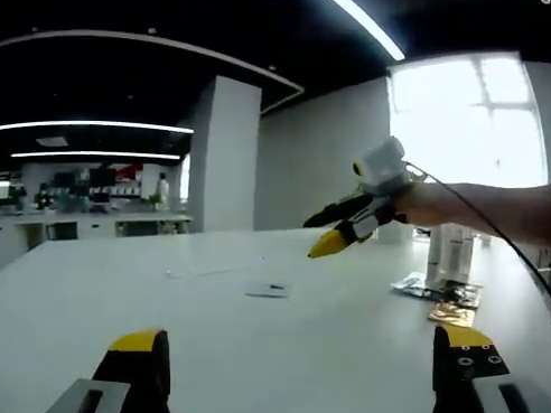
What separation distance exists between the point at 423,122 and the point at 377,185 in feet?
7.975

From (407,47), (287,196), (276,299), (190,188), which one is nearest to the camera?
(276,299)

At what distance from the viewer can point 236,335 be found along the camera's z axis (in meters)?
0.226

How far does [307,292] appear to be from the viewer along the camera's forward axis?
363 millimetres

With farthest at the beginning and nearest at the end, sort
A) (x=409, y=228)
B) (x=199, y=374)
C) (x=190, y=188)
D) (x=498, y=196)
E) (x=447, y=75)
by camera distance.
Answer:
(x=190, y=188), (x=447, y=75), (x=409, y=228), (x=498, y=196), (x=199, y=374)

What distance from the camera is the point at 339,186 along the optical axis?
9.176 feet

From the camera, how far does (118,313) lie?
234 mm

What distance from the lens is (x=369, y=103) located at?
2.506 metres

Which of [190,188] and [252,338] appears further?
[190,188]

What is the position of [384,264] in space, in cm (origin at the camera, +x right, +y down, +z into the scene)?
(27.3, 14.5, 53.9)

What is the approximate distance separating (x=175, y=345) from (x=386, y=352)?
8.32 inches

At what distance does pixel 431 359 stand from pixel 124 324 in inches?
13.09

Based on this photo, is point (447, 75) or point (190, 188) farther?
point (190, 188)

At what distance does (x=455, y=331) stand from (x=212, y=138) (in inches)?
113.61

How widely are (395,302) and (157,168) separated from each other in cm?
546.8

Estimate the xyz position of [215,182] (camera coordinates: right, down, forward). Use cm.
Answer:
(-71.1, -28.2, 275.0)

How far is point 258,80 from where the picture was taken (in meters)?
2.972

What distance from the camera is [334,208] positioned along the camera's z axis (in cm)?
40.1

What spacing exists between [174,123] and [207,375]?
492.4 centimetres

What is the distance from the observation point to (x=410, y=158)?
220.1cm

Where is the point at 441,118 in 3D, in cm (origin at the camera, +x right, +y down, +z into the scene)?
(168.7, -96.6, 189.9)

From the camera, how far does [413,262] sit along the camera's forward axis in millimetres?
554
